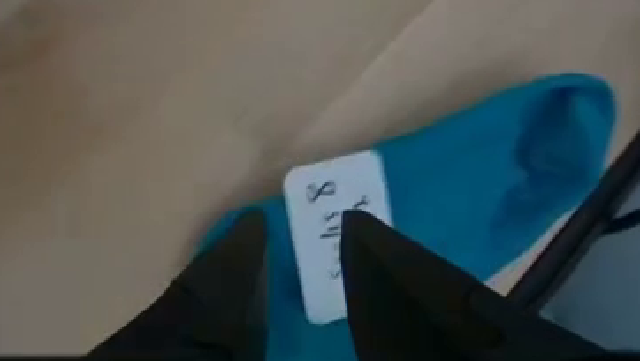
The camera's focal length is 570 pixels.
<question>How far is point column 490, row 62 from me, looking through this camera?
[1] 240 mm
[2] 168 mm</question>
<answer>1</answer>
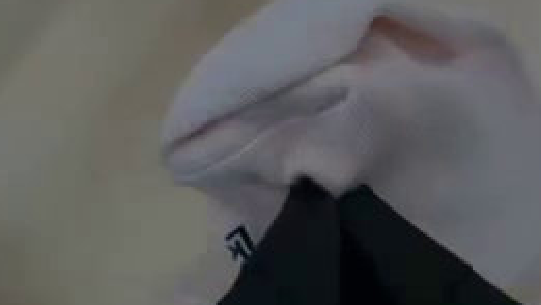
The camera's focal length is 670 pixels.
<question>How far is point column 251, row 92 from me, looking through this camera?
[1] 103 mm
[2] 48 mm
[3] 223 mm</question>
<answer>1</answer>
